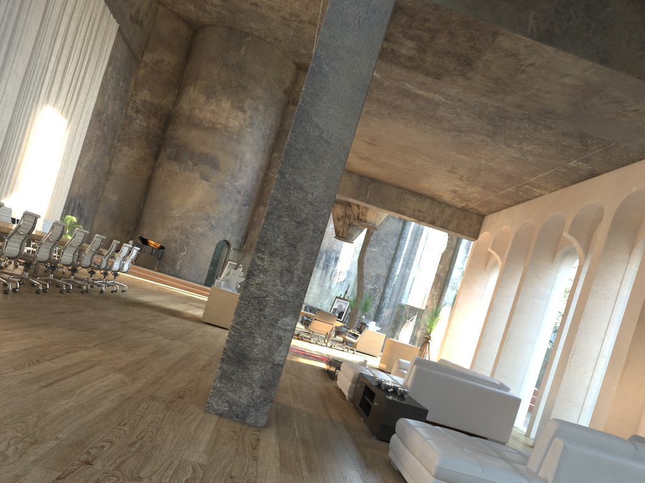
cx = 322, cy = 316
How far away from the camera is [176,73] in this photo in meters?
25.5

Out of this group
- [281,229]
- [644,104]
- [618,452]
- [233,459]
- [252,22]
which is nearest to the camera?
[233,459]

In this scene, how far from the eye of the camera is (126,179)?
2480 cm

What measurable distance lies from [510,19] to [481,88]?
1001mm

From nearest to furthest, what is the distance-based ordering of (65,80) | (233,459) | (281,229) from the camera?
(233,459), (281,229), (65,80)

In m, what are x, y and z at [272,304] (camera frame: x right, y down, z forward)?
(-0.36, -0.09, 3.93)

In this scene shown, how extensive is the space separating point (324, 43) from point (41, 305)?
464cm

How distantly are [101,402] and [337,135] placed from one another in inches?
93.8

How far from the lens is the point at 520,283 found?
30.1 feet

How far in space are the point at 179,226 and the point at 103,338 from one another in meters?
19.8

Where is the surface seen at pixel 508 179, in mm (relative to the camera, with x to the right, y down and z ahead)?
(3050, -2243, 9070)

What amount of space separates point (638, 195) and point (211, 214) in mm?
20116

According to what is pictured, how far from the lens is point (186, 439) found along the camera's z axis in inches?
124

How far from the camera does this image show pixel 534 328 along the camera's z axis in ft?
30.1

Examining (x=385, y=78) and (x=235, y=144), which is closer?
(x=385, y=78)

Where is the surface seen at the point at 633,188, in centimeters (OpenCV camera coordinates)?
(384, -158, 685)

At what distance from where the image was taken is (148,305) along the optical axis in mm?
10792

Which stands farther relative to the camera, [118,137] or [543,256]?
[118,137]

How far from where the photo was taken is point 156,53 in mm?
24495

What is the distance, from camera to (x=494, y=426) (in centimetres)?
655

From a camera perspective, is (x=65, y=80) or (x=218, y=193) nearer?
(x=65, y=80)

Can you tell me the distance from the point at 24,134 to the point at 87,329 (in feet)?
42.9

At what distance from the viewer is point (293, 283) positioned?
393 centimetres
